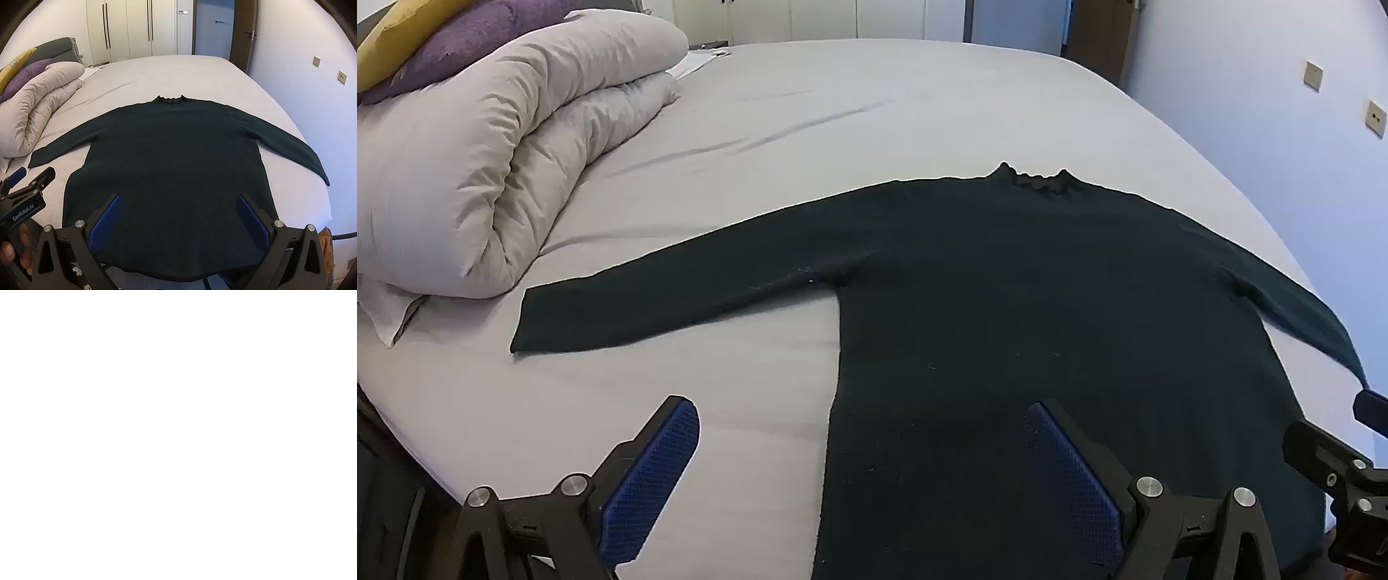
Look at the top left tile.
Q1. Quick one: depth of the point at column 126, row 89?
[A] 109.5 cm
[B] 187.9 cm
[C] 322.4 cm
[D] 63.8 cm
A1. [D] 63.8 cm

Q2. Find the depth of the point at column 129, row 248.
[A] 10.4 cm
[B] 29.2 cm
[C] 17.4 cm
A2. [C] 17.4 cm

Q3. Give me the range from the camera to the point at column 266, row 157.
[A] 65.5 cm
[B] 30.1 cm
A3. [B] 30.1 cm

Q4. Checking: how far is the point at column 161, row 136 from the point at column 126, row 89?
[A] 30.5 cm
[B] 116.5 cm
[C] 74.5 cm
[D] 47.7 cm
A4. [D] 47.7 cm

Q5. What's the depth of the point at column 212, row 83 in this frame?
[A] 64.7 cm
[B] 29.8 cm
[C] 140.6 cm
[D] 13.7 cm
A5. [A] 64.7 cm

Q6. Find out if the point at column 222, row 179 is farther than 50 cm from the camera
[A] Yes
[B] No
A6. [B] No

